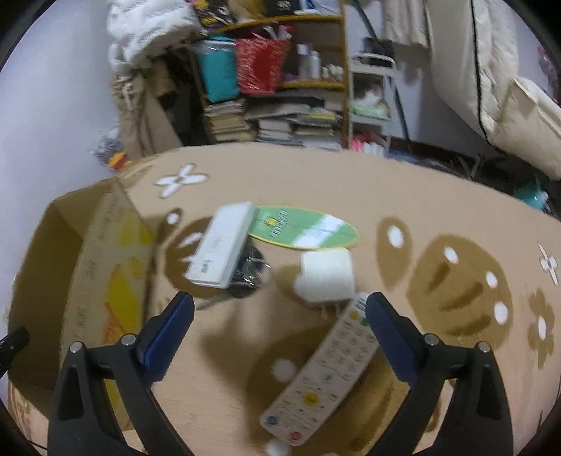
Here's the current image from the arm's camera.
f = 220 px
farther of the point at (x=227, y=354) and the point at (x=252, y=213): the point at (x=252, y=213)
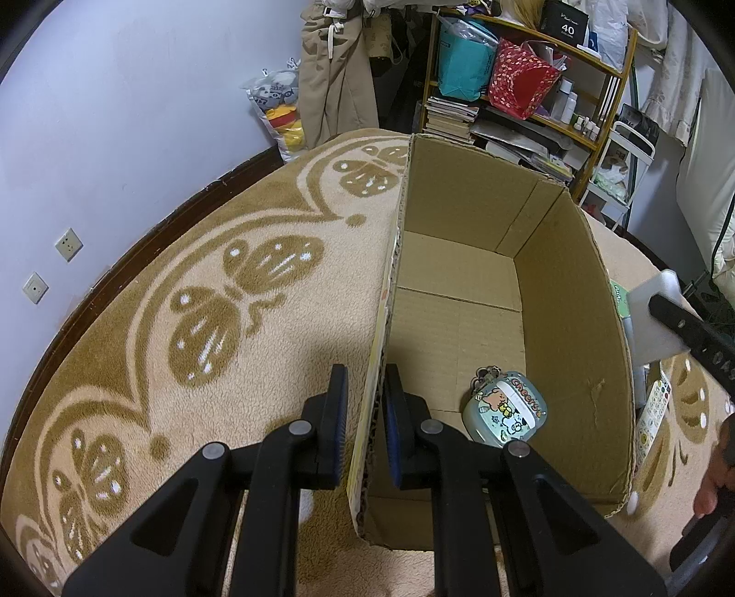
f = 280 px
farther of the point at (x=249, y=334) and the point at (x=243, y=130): the point at (x=243, y=130)
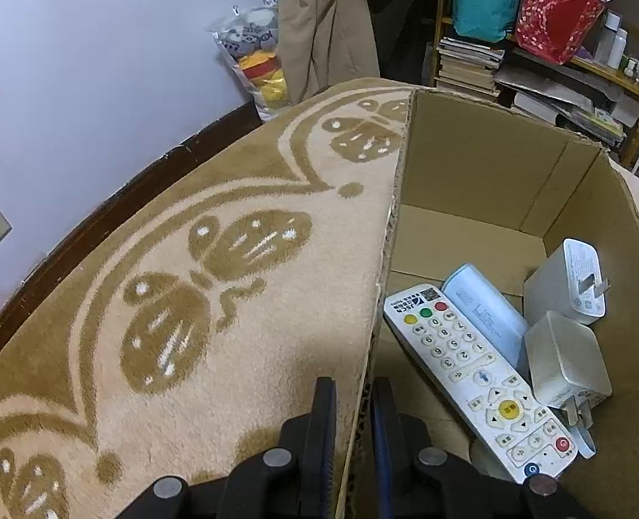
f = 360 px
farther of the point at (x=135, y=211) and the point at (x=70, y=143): the point at (x=135, y=211)
